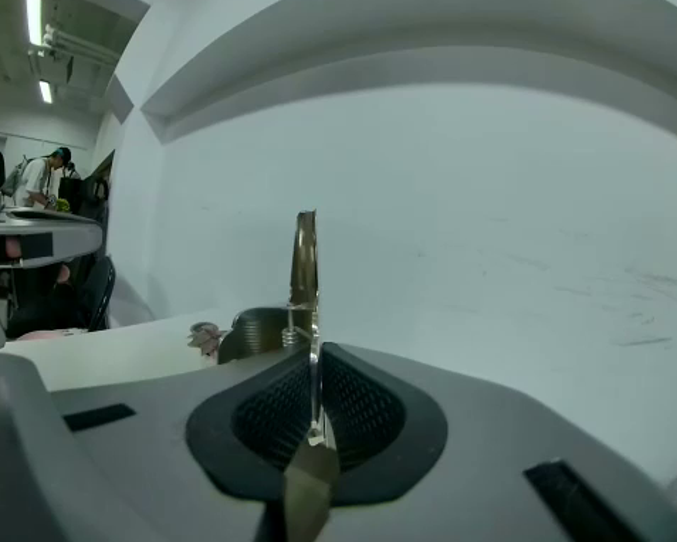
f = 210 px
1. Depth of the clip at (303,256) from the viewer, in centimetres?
~12.8 cm.
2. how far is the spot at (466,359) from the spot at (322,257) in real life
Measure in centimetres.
~30.7 cm.
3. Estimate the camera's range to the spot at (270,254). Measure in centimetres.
~47.0 cm.
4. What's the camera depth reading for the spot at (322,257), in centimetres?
~41.0 cm.
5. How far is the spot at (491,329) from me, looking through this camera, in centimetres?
~29.7 cm.
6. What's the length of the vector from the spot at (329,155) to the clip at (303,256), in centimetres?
~33.3 cm.
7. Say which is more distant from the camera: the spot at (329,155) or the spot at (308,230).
The spot at (329,155).
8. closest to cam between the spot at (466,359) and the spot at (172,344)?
The spot at (466,359).
